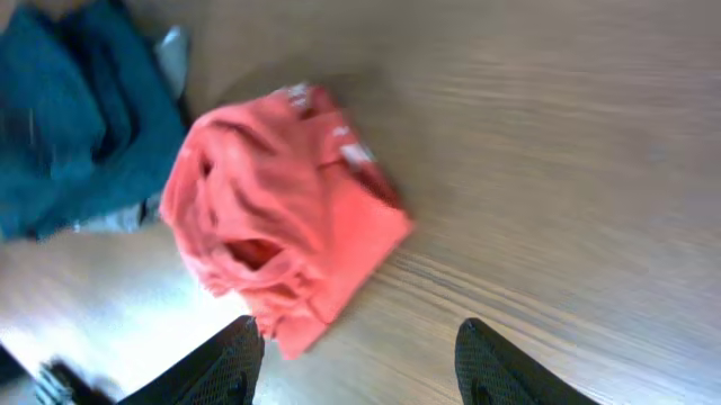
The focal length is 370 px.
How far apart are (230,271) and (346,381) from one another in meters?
0.151

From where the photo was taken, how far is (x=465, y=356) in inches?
3.47

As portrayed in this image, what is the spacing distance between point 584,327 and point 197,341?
1.337ft

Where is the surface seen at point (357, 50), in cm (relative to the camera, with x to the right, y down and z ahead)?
(0.0, -15.1, 36.2)

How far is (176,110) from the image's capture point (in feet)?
1.468

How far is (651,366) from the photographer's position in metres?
0.240

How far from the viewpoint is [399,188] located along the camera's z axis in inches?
13.07

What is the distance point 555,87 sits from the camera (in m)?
0.278

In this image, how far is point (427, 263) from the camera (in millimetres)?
315

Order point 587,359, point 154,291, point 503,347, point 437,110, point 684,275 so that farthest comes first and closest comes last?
point 154,291 → point 437,110 → point 587,359 → point 684,275 → point 503,347

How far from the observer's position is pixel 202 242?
0.352 m

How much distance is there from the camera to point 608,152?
25.9 centimetres

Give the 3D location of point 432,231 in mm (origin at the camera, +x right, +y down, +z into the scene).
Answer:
(64, 26, 315)

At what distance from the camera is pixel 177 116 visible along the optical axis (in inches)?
17.44

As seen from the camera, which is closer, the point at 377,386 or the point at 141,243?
the point at 377,386

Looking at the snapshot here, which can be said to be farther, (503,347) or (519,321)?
(519,321)

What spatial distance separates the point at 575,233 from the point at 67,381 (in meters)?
0.713

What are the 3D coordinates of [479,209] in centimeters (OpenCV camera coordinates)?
(10.0, 0.7, 29.8)

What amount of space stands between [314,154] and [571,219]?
8.31 inches

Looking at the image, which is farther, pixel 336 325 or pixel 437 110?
pixel 336 325

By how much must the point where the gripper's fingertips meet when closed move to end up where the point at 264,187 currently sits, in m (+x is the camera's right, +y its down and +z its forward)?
(-0.074, -0.046, 0.196)

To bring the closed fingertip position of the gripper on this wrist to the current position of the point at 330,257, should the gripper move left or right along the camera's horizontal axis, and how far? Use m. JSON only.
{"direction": "left", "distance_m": 0.023}

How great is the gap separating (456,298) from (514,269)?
52mm

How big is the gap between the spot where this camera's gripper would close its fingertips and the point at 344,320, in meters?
0.267

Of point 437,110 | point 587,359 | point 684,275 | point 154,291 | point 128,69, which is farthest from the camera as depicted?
point 154,291

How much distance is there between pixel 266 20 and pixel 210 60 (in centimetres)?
9.6

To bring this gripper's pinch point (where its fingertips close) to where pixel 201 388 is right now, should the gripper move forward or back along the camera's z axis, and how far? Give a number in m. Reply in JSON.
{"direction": "back", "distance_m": 0.034}
